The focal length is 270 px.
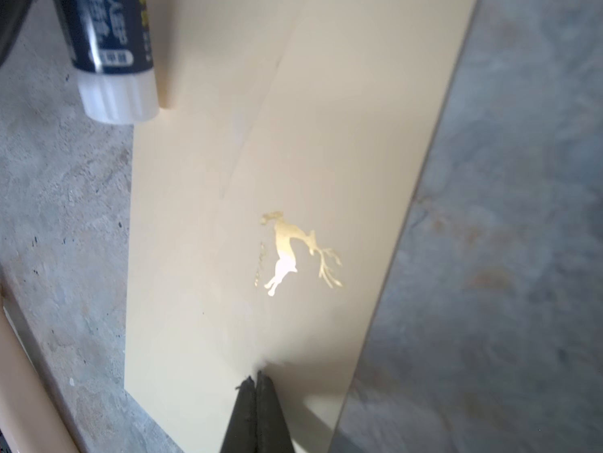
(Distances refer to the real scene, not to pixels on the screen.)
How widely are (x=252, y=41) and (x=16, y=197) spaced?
0.23 metres

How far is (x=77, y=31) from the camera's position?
0.07m

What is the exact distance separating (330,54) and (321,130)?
1.7cm

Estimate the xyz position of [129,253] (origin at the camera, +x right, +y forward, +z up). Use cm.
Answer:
(-8.5, 12.2, -1.3)

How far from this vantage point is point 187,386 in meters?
0.11

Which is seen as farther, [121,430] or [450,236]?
[121,430]

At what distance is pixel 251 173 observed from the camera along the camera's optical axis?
0.285 ft

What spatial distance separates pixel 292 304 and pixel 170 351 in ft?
0.24

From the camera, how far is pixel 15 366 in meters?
0.19

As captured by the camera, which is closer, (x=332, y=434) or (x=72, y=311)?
(x=332, y=434)

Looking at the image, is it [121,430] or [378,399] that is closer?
[378,399]

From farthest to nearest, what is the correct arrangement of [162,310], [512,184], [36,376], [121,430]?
[36,376] → [121,430] → [162,310] → [512,184]

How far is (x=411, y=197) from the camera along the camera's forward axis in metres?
0.07

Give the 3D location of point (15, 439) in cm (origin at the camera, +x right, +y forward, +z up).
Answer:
(-21.9, 16.8, -15.3)

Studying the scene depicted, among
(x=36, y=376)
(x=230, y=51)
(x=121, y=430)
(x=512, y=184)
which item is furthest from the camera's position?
(x=36, y=376)

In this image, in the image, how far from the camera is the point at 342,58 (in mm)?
72

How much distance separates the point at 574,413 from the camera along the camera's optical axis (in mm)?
63

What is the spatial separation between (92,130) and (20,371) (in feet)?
0.71

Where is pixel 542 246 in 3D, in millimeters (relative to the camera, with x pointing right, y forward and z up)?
(46, 62, -4)

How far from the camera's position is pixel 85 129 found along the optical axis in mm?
127

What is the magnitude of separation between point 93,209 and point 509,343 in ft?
0.57

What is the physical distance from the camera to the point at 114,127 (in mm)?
116

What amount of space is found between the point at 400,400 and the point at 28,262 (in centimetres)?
26.8
